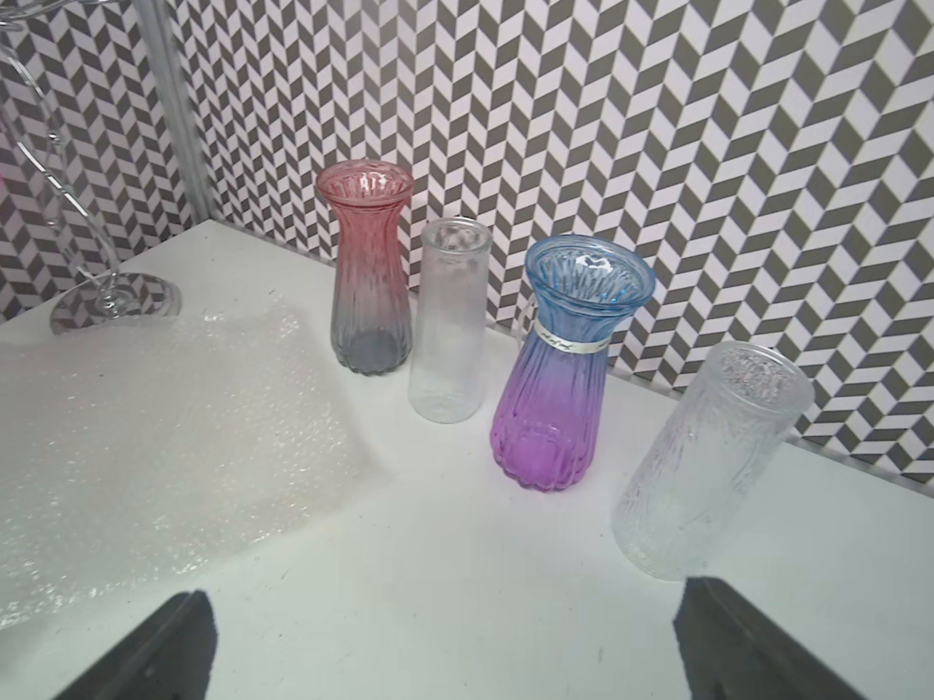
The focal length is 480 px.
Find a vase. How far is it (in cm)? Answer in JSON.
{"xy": [591, 279], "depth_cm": 38.6}
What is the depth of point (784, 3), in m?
0.40
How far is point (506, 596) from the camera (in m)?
0.40
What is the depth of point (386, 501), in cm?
46.1
